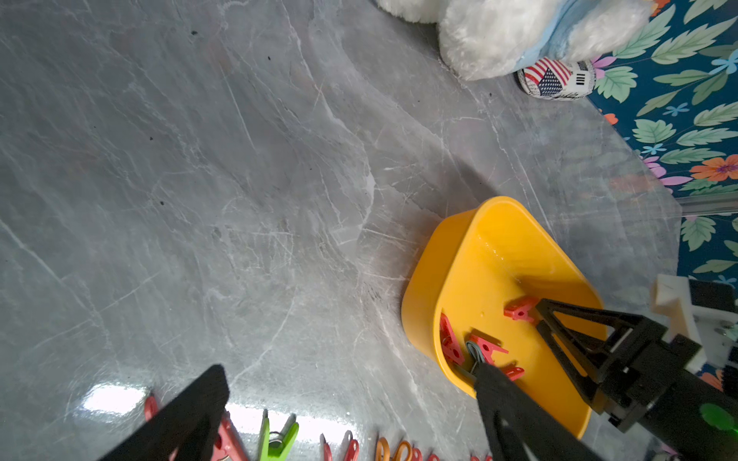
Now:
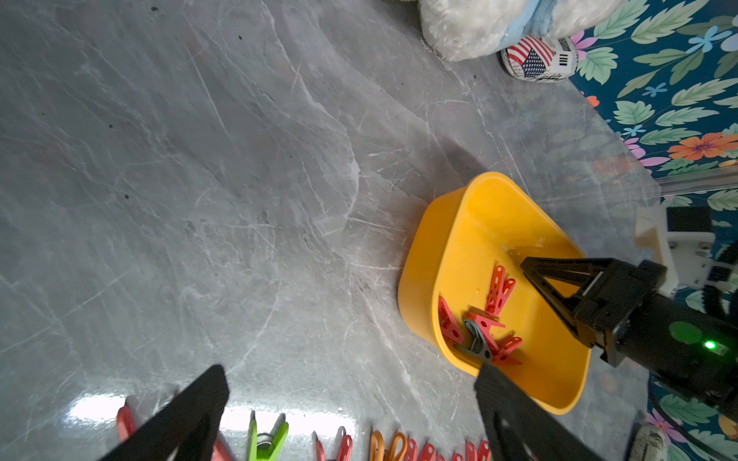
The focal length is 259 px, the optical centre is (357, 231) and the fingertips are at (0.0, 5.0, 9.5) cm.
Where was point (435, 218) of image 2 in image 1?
[444, 238]
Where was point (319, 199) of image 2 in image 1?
[336, 210]
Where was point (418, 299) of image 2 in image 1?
[420, 315]
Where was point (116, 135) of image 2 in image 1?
[155, 147]
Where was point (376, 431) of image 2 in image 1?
[382, 437]
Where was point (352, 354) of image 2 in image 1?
[361, 361]
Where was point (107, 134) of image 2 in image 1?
[147, 145]
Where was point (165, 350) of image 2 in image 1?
[189, 346]
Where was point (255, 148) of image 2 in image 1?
[278, 160]
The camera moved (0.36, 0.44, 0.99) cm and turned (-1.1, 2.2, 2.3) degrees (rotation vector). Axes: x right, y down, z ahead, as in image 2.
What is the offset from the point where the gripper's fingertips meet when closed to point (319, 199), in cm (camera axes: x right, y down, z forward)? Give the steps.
Match in image 1: (336, 210)
Lens distortion: small
Without the rotation = (336, 210) rotated by (1.1, -2.2, -2.3) degrees = (325, 206)
Shift in y = 206 - 199 = 7 px, too small to triangulate
Depth by eye ≈ 22.5 cm
Right of the camera ≈ -3.3 cm
Down from the camera ≈ -2.6 cm
Offset = (right, down, depth) - fingertips = (-3.3, -2.6, 22.5) - (0.0, 5.0, 9.5) = (-3.3, -7.6, 13.0) cm
Between the fingers? no
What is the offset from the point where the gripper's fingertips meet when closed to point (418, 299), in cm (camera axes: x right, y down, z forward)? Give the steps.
Match in image 1: (420, 315)
Lens distortion: small
Without the rotation = (420, 315) rotated by (1.1, -2.2, -2.3) degrees = (412, 306)
Shift in y = 306 - 299 = 7 px, too small to triangulate
Depth by eye ≈ 20.9 cm
Right of the camera ≈ 4.9 cm
Down from the camera ≈ 5.1 cm
Offset = (right, down, depth) - fingertips = (4.9, 5.1, 20.9) - (0.0, 5.0, 9.5) = (4.9, 0.1, 11.4) cm
Between the fingers? no
